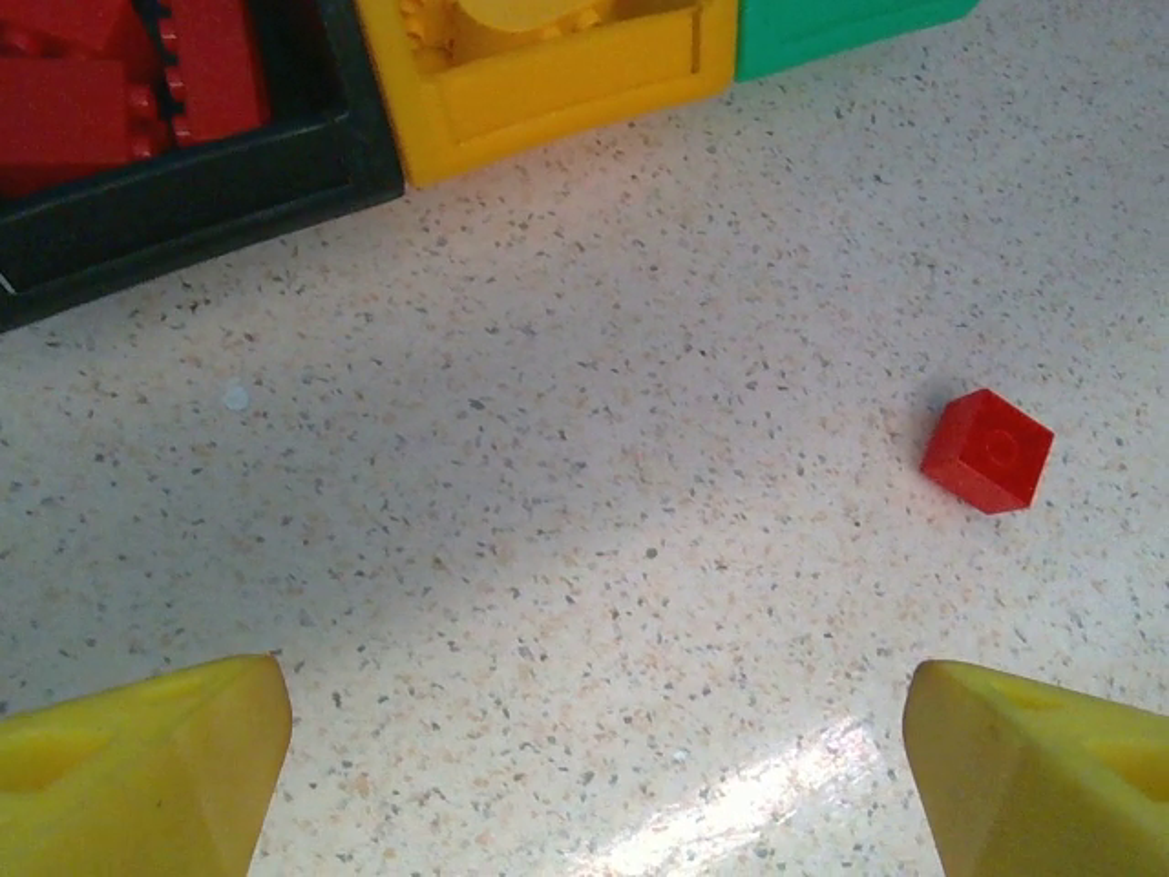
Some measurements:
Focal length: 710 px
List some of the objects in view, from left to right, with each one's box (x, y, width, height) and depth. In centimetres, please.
- red toy brick: [0, 58, 168, 139], 18.8 cm
- black bin: [0, 0, 404, 333], 19.2 cm
- red toy brick: [159, 0, 111, 146], 20.0 cm
- yellow toy brick: [356, 0, 382, 186], 20.3 cm
- red toy brick: [921, 389, 133, 124], 24.2 cm

